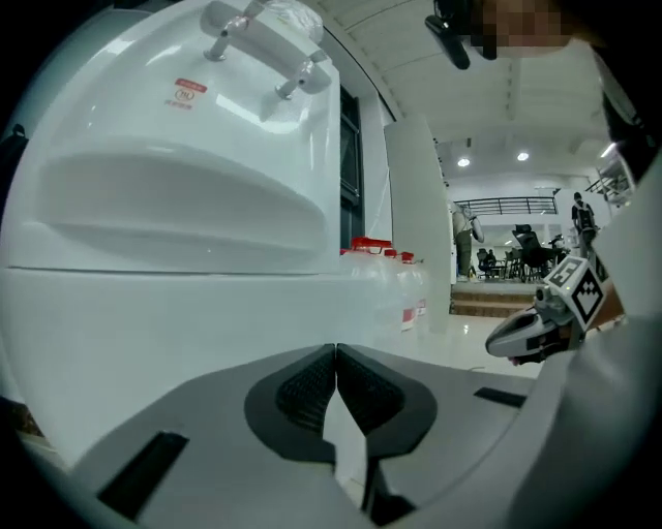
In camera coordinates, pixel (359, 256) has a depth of 17.7 inches.
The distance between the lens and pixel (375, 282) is 16.1 inches.
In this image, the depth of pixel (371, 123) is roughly 49.7 inches.
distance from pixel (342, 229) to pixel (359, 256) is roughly 39.5 inches
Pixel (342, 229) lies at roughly 55.3 inches from the camera.
